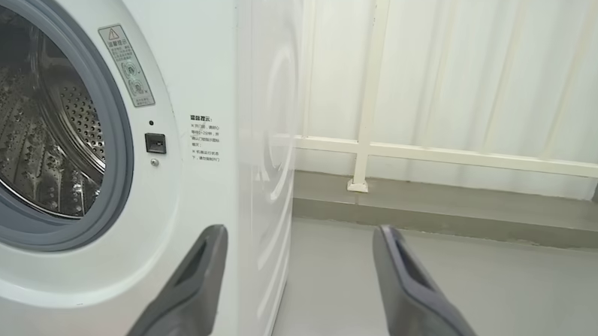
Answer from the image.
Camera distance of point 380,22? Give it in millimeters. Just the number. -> 1058
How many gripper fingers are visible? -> Two.
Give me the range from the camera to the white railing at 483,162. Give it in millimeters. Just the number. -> 1186
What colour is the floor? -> Grey.
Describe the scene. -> A white front-loading washing machine stands on the left with its round door opening showing a metal drum. To the right is a bare grey floor with a low ledge and a pale railing in front of a light backdrop. Two dark gripper fingers reach in from the bottom edge.
